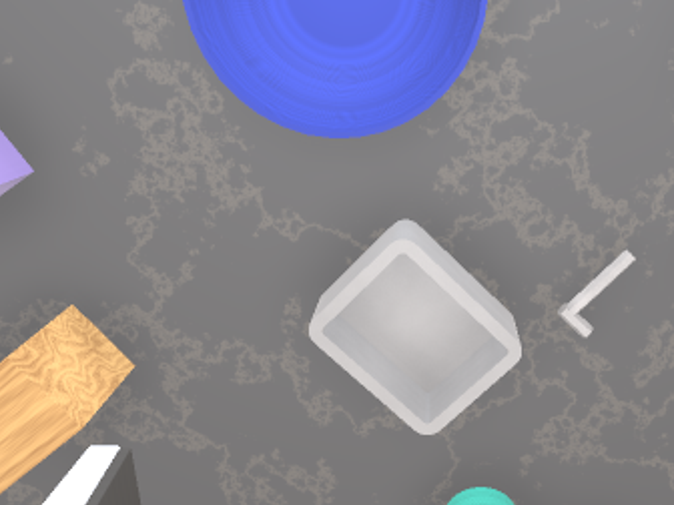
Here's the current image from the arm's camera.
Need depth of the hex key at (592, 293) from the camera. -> 430mm.
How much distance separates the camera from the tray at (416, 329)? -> 455mm.
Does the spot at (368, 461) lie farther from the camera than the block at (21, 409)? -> Yep.
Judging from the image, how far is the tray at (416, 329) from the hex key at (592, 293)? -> 107mm.
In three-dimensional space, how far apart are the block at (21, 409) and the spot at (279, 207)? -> 173mm.
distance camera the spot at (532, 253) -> 435mm.
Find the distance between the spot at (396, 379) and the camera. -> 448mm.
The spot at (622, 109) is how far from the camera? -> 404mm.
